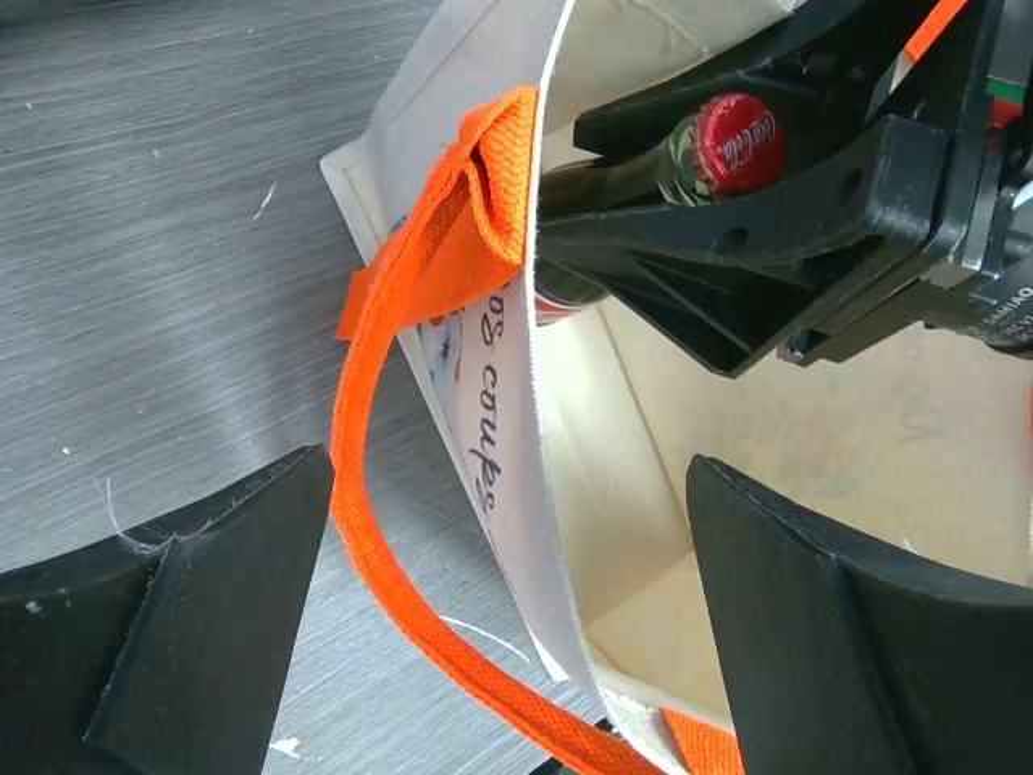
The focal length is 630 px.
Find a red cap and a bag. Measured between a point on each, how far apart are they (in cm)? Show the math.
Red cap: pixel (736, 152), depth ≈ 15.7 cm
Bag: pixel (572, 420), depth ≈ 41.0 cm
Offset in the image plane ≈ 8.1 cm
Depth offset = 41.0 - 15.7 = 25.3 cm
Straight-line distance = sqrt(offset in the image plane^2 + depth offset^2) = sqrt(8.1^2 + 25.3^2) = 26.6 cm
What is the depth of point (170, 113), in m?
0.32
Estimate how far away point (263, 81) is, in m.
0.34
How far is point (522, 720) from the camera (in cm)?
19.6
